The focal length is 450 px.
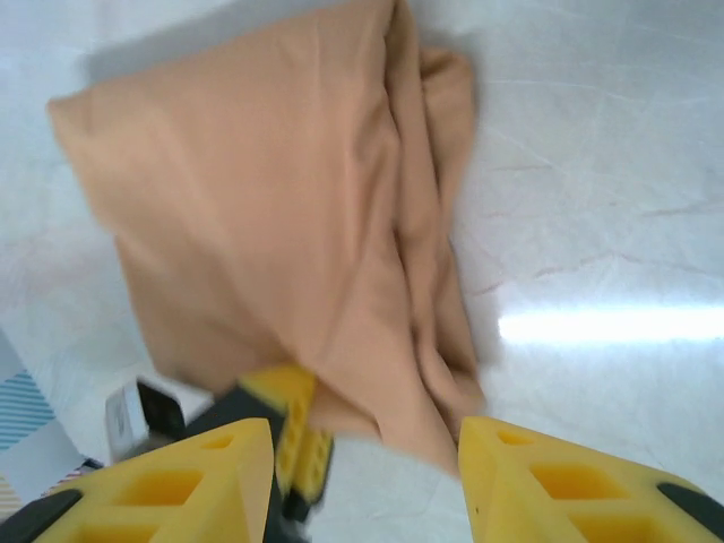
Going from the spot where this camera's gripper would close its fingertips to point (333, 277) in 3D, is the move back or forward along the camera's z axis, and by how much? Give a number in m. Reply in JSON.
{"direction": "forward", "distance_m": 0.100}

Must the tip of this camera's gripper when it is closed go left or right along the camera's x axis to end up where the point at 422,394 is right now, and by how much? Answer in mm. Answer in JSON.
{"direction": "right", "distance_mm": 27}

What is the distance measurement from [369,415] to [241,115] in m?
0.148

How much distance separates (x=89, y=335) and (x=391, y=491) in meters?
0.329

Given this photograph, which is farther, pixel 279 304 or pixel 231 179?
pixel 279 304

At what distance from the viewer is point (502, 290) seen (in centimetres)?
18.1

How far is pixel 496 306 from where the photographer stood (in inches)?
7.30

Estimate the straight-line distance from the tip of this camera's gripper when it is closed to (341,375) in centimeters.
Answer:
11.8

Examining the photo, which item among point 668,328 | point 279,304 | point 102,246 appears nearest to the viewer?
point 668,328

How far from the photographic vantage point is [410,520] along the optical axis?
28.4cm

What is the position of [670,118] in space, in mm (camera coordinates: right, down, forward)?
(92, -45, 129)

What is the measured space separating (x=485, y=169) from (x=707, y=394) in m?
0.112

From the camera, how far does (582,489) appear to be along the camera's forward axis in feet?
0.231

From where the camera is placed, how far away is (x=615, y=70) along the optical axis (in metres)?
0.131

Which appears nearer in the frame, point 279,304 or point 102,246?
point 279,304

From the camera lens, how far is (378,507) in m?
0.296

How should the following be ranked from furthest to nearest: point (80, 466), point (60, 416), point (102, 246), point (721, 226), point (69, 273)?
point (80, 466) → point (60, 416) → point (69, 273) → point (102, 246) → point (721, 226)

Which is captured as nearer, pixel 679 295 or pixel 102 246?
pixel 679 295

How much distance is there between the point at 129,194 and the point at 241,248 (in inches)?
2.94

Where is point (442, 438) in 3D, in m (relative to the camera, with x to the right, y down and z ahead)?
(0.039, 0.074, 0.198)

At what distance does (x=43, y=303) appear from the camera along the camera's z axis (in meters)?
0.460

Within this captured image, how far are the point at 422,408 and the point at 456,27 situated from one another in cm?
14.8

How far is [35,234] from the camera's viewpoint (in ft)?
1.296

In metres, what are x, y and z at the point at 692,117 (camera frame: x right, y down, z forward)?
(0.096, -0.045, 0.126)

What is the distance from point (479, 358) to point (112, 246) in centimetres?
27.7

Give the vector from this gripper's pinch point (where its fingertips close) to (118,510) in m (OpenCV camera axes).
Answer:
(-0.033, -0.003, -0.034)

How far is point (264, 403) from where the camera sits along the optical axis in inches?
8.46
